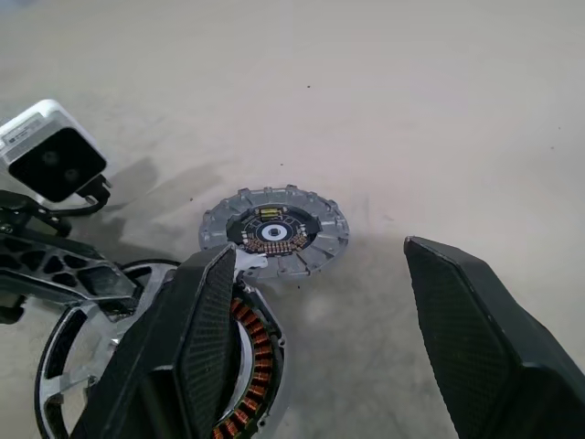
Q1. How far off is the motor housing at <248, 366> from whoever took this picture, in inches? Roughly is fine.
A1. 7 in

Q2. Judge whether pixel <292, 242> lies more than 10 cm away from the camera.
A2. Yes

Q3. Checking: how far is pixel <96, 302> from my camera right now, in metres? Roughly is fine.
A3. 0.17 m

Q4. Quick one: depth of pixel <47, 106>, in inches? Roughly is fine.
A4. 9 in

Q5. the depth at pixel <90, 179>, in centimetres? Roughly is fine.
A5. 26 cm

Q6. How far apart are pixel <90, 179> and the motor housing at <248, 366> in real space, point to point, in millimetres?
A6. 185 mm

